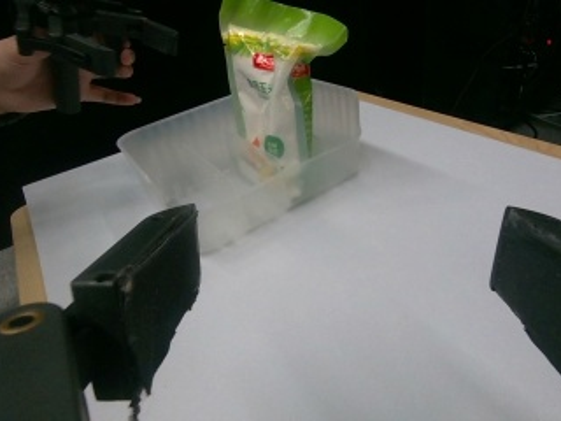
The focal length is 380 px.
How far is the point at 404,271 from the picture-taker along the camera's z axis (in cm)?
30.8

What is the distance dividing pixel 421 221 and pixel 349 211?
0.071 m

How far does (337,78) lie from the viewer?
1.488 metres

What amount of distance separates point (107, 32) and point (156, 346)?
0.402 metres

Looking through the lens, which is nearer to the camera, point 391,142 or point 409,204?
point 409,204

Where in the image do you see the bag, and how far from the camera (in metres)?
(276,83), 0.362 metres

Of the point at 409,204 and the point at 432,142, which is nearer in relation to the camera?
the point at 409,204

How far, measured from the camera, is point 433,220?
0.352 metres

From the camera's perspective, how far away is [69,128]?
1.097 m

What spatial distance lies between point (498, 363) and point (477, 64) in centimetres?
149.7

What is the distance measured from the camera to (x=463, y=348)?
0.796 ft

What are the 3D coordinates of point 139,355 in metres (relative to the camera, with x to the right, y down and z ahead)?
(-0.025, 0.025, 0.069)

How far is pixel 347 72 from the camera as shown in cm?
148.1

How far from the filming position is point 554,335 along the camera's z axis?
0.236 ft

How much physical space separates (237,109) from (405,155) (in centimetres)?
21.0

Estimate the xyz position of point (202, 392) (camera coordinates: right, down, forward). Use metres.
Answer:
(-0.051, 0.120, 0.255)

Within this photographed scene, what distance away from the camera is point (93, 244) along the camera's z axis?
0.417 meters

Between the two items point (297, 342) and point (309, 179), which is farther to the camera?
point (309, 179)
